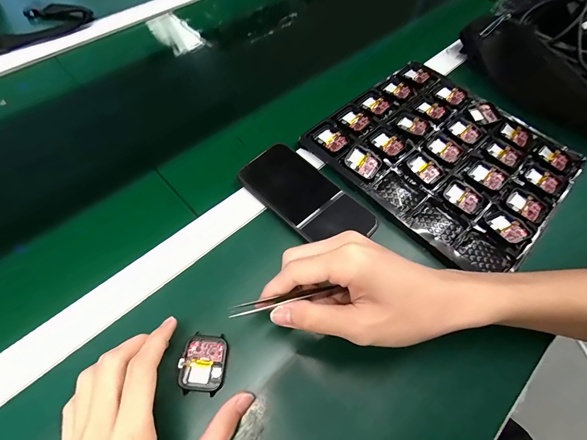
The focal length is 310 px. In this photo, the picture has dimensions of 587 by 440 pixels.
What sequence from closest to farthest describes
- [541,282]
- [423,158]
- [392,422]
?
[541,282], [392,422], [423,158]

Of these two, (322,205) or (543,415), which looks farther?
(543,415)

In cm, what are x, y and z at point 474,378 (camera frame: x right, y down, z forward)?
(16.8, 14.8, 29.1)

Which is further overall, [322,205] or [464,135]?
[464,135]

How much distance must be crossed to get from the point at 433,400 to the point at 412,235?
0.16 m

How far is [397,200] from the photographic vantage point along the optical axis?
1.221 ft

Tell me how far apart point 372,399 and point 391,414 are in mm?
21

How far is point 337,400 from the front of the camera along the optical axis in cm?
31.5

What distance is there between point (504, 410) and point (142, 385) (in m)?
0.30

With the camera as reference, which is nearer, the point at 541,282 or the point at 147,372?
the point at 147,372

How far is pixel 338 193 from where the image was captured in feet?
1.21

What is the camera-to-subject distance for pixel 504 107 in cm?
45.5

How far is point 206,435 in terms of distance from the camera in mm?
232

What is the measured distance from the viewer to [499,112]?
0.45m

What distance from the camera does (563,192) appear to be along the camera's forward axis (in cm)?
38.4

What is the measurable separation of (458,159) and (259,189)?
0.26 m

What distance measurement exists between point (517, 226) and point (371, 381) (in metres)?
0.23

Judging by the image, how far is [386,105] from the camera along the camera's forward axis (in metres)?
0.45

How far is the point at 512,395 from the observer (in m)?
0.28

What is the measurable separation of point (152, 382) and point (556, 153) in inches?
20.78

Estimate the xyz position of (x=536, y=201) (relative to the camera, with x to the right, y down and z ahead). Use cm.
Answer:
(28.9, -2.2, 37.3)

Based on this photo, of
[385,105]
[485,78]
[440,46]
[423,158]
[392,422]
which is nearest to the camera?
[392,422]

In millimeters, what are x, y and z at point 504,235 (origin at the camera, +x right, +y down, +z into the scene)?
(236, 17, 351)
